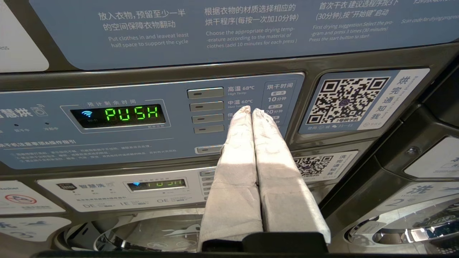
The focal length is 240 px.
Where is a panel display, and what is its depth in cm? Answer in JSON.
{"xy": [133, 115], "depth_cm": 19.4}
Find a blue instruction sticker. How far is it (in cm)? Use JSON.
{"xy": [112, 34], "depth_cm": 13.9}
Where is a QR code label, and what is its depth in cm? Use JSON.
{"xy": [322, 167], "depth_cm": 34.2}
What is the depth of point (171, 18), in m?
0.137
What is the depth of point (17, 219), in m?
0.370
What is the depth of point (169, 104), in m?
0.189
